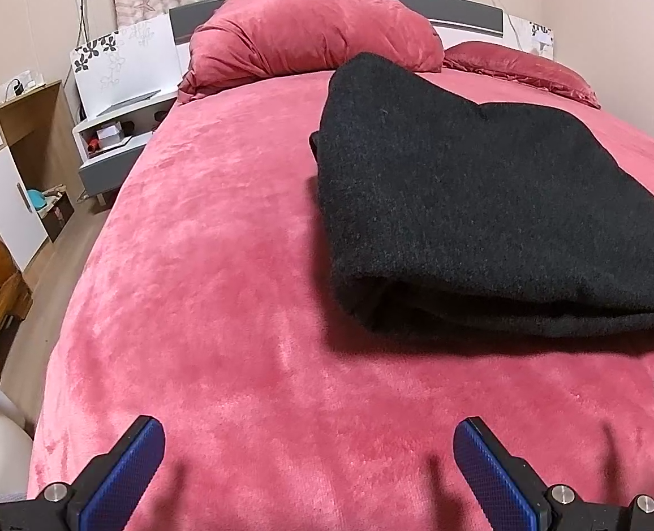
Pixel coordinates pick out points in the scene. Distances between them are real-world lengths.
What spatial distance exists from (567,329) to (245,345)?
0.187 m

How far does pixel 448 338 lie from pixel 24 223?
5.099 ft

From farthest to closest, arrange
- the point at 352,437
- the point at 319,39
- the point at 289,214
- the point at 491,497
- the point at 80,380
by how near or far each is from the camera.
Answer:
the point at 319,39 > the point at 289,214 > the point at 80,380 > the point at 352,437 > the point at 491,497

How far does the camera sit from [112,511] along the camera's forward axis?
2.28 inches

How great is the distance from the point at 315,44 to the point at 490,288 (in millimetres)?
1022

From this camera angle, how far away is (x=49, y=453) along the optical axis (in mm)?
138

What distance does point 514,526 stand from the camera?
5.8 cm

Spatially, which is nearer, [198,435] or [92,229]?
[198,435]

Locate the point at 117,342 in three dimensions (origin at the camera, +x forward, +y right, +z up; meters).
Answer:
(0.200, -0.140, -0.048)

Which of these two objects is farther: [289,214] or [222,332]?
[289,214]

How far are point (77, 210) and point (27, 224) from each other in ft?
1.718

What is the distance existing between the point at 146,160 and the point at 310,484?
0.514 metres

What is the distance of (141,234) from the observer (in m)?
0.302

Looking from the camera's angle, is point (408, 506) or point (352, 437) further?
point (352, 437)

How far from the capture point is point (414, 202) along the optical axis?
172 mm

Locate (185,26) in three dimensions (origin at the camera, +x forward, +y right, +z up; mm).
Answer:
(1326, -655, 1208)

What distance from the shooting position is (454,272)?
14.5 centimetres

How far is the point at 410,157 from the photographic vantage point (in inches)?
7.87

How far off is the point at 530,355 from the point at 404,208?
112 millimetres

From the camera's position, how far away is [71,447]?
0.464 feet

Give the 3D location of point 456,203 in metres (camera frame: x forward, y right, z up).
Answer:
(0.181, 0.070, 0.035)

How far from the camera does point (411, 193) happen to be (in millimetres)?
176

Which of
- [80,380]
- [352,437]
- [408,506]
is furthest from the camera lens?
[80,380]
